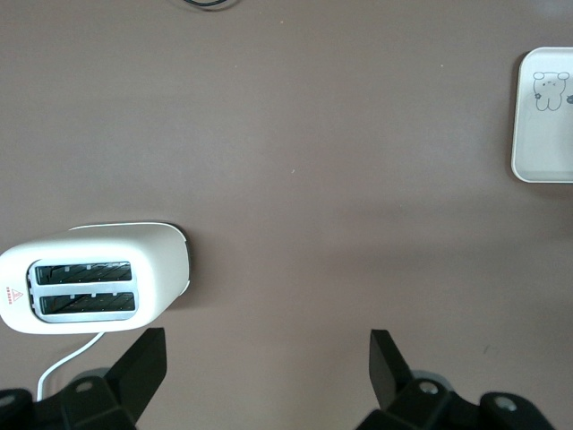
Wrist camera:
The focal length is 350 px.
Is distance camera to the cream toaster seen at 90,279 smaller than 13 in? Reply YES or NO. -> NO
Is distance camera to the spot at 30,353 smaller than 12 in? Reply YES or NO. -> NO
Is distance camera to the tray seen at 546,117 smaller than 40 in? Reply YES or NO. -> YES
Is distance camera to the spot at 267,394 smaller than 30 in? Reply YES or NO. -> YES
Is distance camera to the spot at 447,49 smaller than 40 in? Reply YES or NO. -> YES
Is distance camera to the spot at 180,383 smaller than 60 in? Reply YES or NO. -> YES
